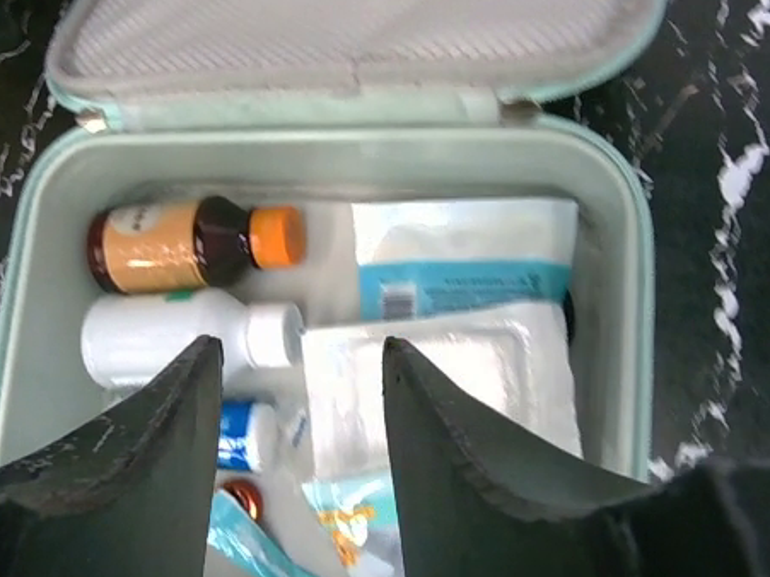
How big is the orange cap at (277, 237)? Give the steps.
True size ≈ 2.7 cm
Edge pixels: (277, 207), (277, 267)
Size in pixels = 267 − 207 = 60 px
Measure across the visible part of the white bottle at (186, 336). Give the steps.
True size ≈ 10.4 cm
Edge pixels: (80, 340), (301, 333)
Size in pixels = √((301 − 80)² + (340 − 333)²) = 221 px
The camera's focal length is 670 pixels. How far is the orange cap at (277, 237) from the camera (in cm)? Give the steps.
Depth = focal length × true size ÷ size in pixels = 670 × 2.7 ÷ 60 = 30.2 cm
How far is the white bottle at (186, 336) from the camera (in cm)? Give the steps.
Depth = focal length × true size ÷ size in pixels = 670 × 10.4 ÷ 221 = 31.5 cm
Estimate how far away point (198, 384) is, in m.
0.117
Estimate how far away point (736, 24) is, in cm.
28.8
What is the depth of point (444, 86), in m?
0.228
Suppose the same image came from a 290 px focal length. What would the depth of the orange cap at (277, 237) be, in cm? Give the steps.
Depth = focal length × true size ÷ size in pixels = 290 × 2.7 ÷ 60 = 13.1 cm
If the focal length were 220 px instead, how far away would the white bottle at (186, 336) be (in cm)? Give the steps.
Depth = focal length × true size ÷ size in pixels = 220 × 10.4 ÷ 221 = 10.4 cm
